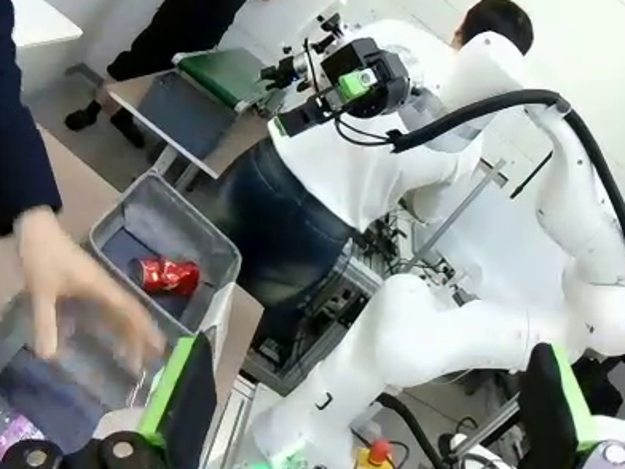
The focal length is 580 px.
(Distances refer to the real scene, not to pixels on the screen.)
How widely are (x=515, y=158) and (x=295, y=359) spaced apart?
2.177m

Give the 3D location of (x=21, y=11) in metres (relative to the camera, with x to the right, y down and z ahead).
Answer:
(-0.798, -0.597, 1.358)

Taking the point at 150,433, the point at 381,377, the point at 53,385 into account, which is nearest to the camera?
the point at 150,433

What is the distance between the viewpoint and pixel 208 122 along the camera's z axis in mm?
1831

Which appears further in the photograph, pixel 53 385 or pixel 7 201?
pixel 53 385

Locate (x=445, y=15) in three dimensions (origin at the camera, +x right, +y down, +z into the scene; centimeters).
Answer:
(81.2, -134.1, 330.5)

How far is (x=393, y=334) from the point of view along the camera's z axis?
861mm

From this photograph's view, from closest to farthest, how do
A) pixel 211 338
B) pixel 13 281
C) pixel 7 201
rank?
1. pixel 7 201
2. pixel 13 281
3. pixel 211 338

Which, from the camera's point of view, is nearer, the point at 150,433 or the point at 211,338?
the point at 150,433

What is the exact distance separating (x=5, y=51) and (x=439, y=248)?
1767 millimetres

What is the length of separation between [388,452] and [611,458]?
3.429 ft

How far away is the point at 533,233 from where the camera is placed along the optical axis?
189.2cm

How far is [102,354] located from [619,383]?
3388 mm

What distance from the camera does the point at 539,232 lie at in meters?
1.885

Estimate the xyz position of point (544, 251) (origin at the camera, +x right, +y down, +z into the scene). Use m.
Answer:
(0.796, 0.061, 1.881)

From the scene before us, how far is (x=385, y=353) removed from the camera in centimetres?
86.6

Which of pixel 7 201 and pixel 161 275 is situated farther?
pixel 161 275

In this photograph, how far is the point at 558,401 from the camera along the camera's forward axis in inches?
4.58

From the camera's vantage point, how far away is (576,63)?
3.348m

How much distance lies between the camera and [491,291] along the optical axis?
78.38 inches

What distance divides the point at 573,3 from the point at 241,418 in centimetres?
333.6

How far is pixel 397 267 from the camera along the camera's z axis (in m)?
2.175

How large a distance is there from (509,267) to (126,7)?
2823 mm
